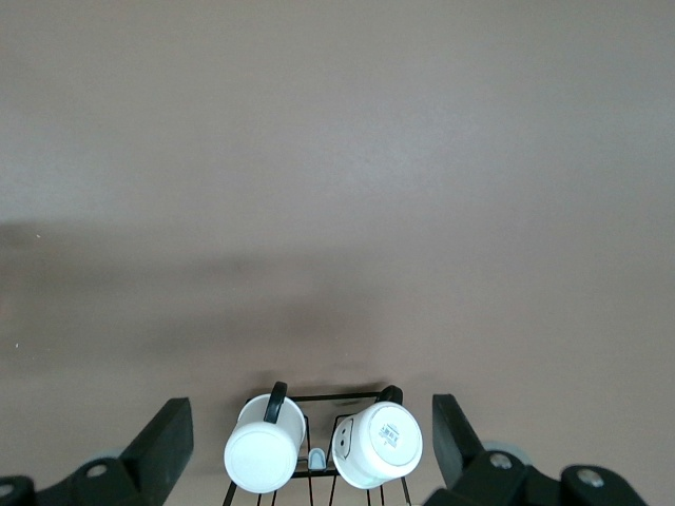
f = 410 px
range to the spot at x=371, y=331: 24.1 inches.
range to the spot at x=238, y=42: 21.5 inches.
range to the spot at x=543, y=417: 25.0 inches.
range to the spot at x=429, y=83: 22.0 inches.
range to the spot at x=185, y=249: 23.2 inches.
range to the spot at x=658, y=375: 24.7 inches.
